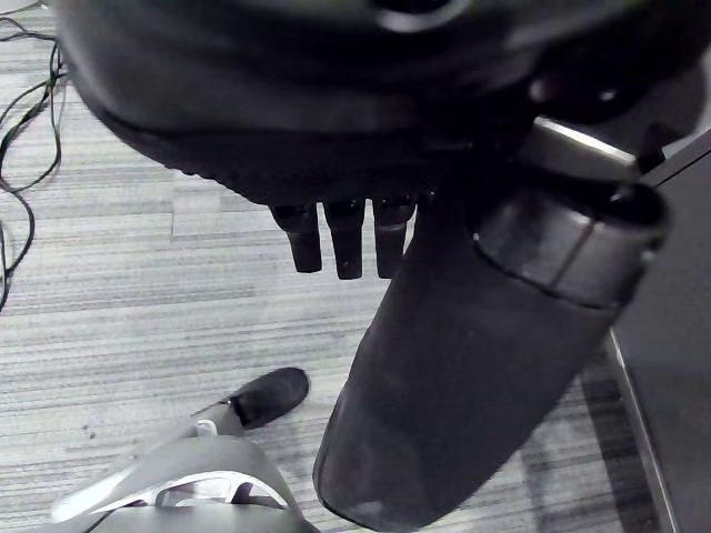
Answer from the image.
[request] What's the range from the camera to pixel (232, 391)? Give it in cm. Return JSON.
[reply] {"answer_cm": 56}
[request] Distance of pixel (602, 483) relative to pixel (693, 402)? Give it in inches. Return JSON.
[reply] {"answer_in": 17}
